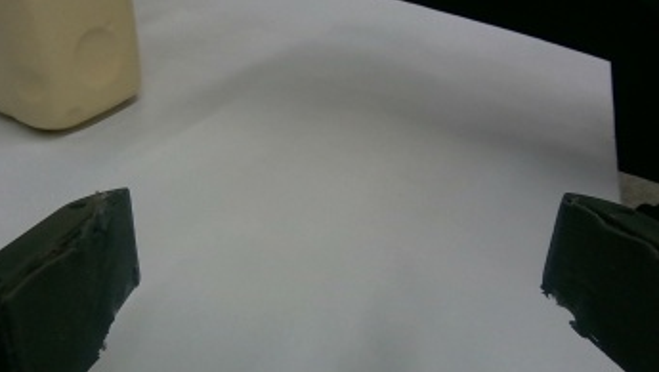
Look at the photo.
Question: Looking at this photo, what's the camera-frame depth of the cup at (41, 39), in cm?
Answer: 19.6 centimetres.

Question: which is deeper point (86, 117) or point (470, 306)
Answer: Point (86, 117).

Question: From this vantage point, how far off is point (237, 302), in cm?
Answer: 17.1 centimetres.

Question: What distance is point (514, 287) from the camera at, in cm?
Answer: 20.7 centimetres.

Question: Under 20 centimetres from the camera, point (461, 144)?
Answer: No.

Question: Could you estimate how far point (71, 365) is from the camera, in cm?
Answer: 6.4 centimetres.

